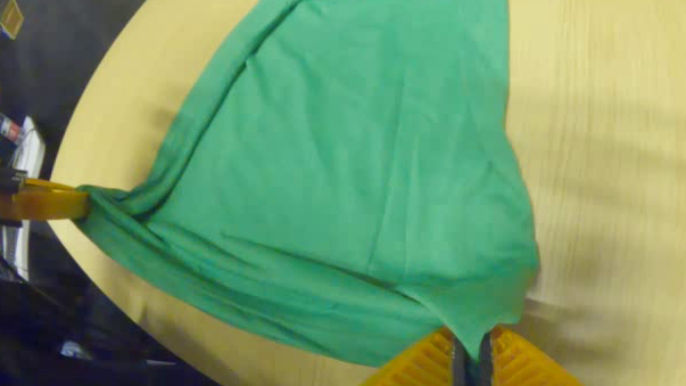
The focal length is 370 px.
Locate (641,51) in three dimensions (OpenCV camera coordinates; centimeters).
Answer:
(20.4, -11.8, 17.6)

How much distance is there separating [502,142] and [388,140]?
7.3cm

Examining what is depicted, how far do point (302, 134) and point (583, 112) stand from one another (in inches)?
7.68

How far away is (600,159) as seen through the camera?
0.568ft

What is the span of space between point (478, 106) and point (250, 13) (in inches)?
11.62

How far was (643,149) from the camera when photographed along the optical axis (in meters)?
0.161

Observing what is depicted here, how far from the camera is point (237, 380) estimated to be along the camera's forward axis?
23.4 centimetres

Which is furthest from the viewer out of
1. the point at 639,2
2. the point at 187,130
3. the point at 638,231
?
the point at 187,130

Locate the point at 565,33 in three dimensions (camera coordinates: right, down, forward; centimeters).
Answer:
(15.6, -13.7, 20.7)

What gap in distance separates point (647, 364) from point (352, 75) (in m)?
0.298

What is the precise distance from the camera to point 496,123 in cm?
20.7

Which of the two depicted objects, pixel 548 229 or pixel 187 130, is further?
pixel 187 130

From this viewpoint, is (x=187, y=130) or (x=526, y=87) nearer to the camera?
(x=526, y=87)

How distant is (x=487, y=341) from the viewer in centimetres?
11.8

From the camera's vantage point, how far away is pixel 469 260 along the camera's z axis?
0.187m

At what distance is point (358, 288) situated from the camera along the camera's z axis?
0.660ft

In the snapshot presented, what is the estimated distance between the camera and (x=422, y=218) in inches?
8.15
